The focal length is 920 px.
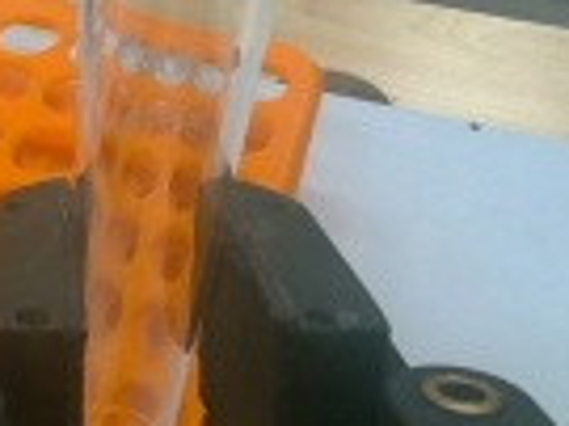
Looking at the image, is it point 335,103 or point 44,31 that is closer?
point 44,31

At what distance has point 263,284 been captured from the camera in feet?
0.27

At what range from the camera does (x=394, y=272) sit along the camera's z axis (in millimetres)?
286

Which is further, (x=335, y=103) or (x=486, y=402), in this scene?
(x=335, y=103)

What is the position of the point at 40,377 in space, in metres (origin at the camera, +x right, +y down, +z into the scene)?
(-0.020, 0.014, 0.074)

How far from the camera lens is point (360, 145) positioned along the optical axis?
12.78 inches

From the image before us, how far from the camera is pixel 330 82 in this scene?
1.247ft

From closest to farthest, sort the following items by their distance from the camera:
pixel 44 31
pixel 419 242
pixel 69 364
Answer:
pixel 69 364 < pixel 44 31 < pixel 419 242

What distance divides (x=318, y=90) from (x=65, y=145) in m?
0.07

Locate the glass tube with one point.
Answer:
(174, 82)

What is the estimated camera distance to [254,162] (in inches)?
9.37

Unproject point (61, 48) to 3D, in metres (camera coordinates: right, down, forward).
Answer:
(-0.064, -0.048, 0.260)

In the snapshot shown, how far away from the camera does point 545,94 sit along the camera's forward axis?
0.39 meters

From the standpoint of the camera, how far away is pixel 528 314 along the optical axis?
28.3 cm

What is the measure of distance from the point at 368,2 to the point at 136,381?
34.6 cm

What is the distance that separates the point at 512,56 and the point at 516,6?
4.482ft

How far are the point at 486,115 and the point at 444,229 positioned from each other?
89 millimetres

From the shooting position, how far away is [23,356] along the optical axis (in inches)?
2.89
